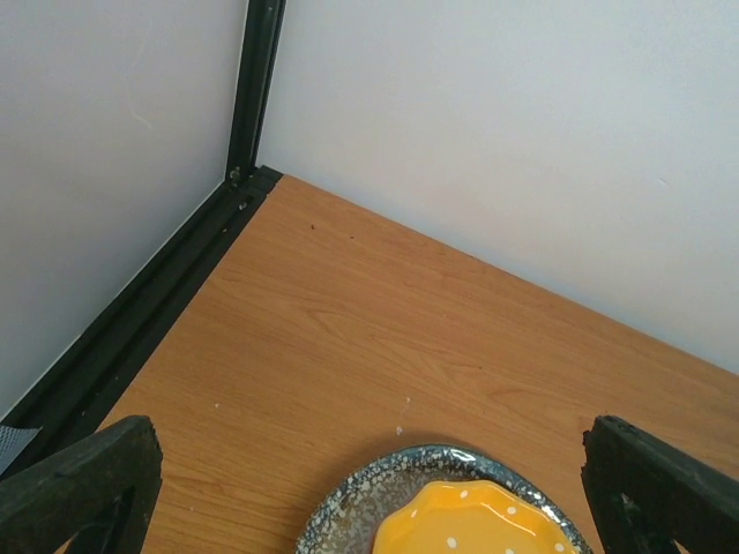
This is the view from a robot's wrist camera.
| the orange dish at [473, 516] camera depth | 343 mm |
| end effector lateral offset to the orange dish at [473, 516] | right by 79 mm |
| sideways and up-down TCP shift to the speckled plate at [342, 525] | left by 20 mm / down by 229 mm |
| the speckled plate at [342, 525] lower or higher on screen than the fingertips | lower |
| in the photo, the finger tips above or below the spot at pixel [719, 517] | above |
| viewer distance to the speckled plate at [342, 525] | 326 mm |
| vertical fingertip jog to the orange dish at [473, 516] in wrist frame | down by 238 mm |
